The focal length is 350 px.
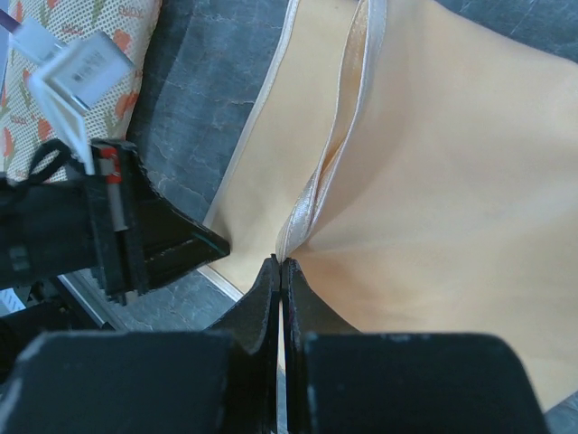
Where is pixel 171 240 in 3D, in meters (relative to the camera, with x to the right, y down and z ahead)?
(-0.083, 0.016, 0.251)

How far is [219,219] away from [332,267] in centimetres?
11.0

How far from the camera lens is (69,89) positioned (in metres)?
0.181

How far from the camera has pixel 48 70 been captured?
0.576 ft

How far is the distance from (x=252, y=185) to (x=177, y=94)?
10.8cm

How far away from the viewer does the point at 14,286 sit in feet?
0.643

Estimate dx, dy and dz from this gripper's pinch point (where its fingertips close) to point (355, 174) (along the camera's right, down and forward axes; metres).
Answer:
(0.046, -0.048, 0.080)

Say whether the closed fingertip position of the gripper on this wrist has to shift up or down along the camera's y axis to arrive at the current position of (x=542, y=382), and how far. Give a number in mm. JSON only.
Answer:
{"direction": "down", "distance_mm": 77}

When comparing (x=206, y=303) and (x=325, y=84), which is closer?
(x=325, y=84)

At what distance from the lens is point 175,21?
11.62 inches

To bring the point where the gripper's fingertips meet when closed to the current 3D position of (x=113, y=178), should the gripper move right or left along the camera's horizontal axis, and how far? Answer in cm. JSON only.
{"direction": "left", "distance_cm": 9.8}

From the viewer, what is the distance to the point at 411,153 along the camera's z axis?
0.219m

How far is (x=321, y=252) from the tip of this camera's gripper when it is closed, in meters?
0.103

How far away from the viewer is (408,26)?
0.686 ft

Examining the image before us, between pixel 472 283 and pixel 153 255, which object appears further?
pixel 153 255

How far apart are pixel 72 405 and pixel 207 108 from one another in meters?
0.287

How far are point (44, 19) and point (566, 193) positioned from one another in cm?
39.4

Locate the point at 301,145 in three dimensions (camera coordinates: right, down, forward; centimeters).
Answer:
(1.0, -5.3, 25.9)

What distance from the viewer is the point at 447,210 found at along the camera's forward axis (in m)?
0.215

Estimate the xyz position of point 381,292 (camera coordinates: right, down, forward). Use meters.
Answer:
(0.064, 0.050, 0.239)

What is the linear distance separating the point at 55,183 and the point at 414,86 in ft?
0.729

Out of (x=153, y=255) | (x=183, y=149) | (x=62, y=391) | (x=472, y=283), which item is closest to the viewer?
(x=62, y=391)

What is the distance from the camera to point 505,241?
0.204m

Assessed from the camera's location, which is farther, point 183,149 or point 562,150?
point 183,149

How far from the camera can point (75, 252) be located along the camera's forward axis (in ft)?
0.673

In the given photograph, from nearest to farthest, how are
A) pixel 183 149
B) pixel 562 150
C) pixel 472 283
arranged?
pixel 562 150
pixel 472 283
pixel 183 149

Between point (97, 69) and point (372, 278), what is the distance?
0.680 ft
